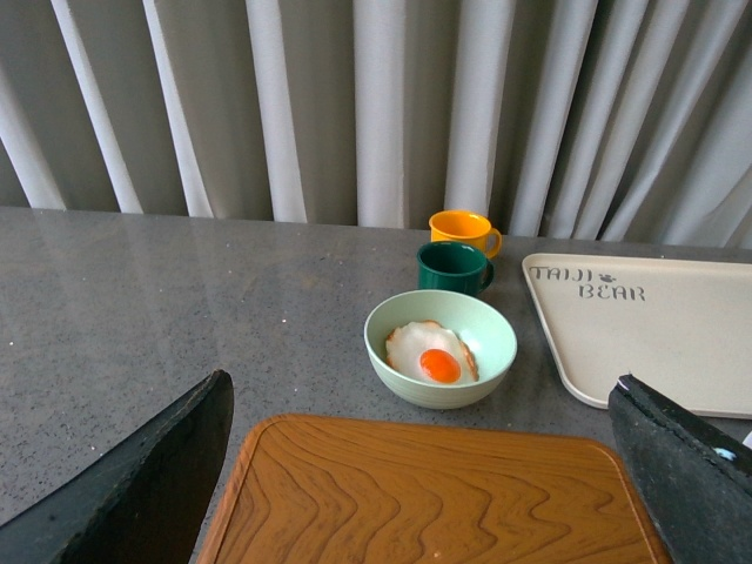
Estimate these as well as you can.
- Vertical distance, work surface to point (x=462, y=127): 16 cm.
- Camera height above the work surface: 31 cm.
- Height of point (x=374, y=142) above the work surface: 13 cm.
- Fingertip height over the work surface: 24 cm.
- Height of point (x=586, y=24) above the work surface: 28 cm.
